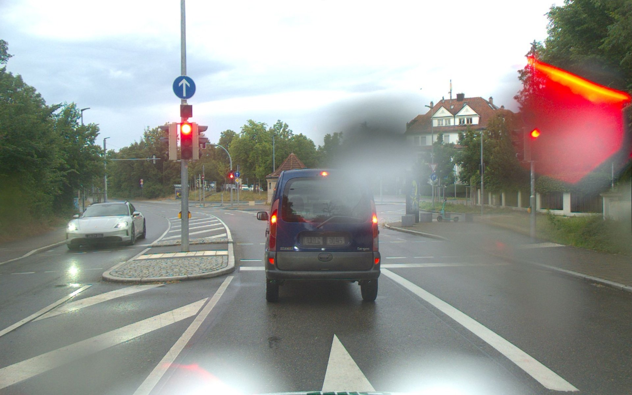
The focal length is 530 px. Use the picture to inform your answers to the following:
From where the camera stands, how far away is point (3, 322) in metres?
6.80

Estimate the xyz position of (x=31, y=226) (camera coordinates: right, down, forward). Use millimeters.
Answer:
(-13119, 1398, 24097)

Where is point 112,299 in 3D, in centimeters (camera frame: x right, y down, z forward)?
(-314, 150, 798)

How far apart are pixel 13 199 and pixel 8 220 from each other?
89 cm

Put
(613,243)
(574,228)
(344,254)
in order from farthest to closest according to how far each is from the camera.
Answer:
(574,228)
(613,243)
(344,254)

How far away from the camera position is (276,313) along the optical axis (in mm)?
6940

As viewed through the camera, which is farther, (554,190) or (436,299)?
(554,190)

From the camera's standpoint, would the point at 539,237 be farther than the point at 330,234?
Yes

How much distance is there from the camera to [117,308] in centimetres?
733

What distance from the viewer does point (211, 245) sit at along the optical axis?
15.2 m

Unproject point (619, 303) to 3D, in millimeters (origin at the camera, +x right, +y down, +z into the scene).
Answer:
(4236, 1477, 7538)

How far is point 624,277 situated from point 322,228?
18.3 feet

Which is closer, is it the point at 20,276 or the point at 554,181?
the point at 20,276

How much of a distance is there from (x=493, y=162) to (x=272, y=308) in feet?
134

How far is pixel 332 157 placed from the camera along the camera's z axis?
259 feet

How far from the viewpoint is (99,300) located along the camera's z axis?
26.3 feet

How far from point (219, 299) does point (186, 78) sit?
302 inches

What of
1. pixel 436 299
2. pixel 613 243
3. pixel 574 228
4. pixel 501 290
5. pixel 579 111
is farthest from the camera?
pixel 574 228

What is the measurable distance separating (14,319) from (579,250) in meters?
12.1

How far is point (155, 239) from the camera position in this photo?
63.9 ft

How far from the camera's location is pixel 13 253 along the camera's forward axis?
1559 centimetres

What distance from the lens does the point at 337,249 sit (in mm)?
7095

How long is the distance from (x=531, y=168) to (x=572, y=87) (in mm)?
26012
